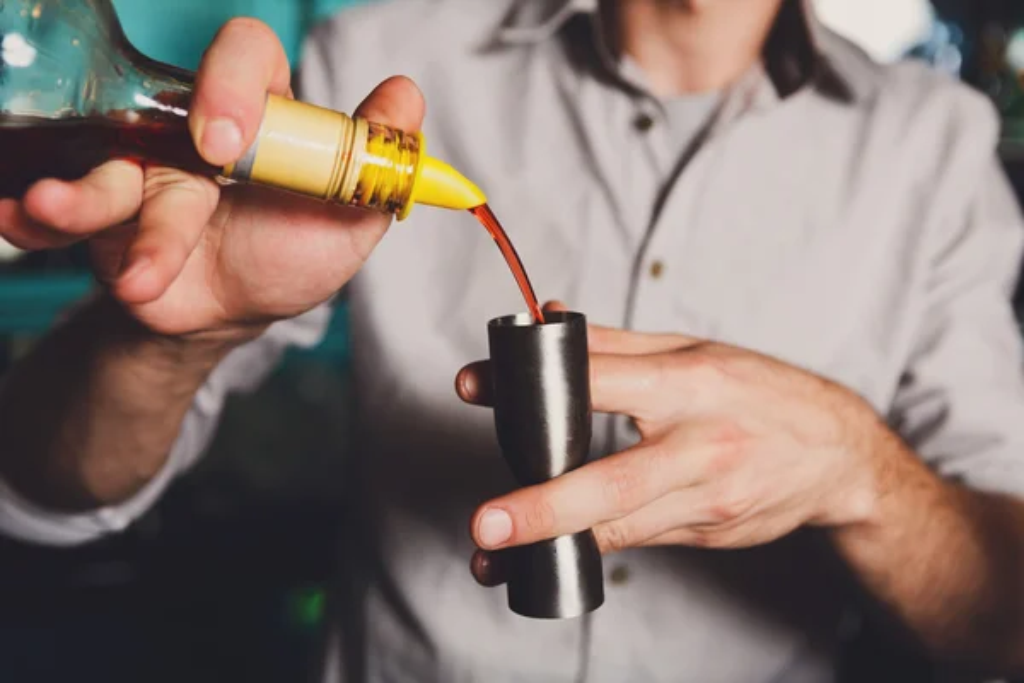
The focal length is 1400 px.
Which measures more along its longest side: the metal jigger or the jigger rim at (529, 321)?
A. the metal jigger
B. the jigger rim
A

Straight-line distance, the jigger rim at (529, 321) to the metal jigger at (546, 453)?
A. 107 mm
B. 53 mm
B

